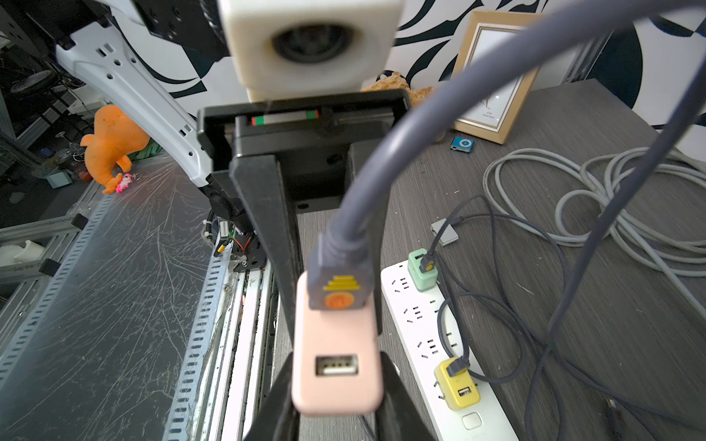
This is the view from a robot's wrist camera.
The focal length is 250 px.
Question: Scanning the image from left to right, is the cube located at x=336, y=364 passed before the yellow charger located at x=457, y=385?
Answer: yes

Question: Along the camera's left-right direction, which way would the yellow charger located at x=457, y=385 have to move to get farther from the cube located at x=336, y=364: left or right?
Answer: right

Question: If depth is the z coordinate along the optical axis, pointing away from the lens, is the depth of the cube located at x=336, y=364 lower than that of the yellow charger located at x=457, y=385?
Answer: yes

Question: If the cube located at x=336, y=364 and the green charger located at x=419, y=276 swapped places, would the cube located at x=336, y=364 look bigger to the camera afterward?
Answer: no

Question: With pixel x growing to the right, is the gripper's x-coordinate smaller or larger than the green charger located at x=419, y=276's in the camera image?
Answer: smaller

Question: If this photo were turned upside down, which would then appear higher in it: the yellow charger located at x=457, y=385 or the green charger located at x=419, y=276?
Answer: the yellow charger

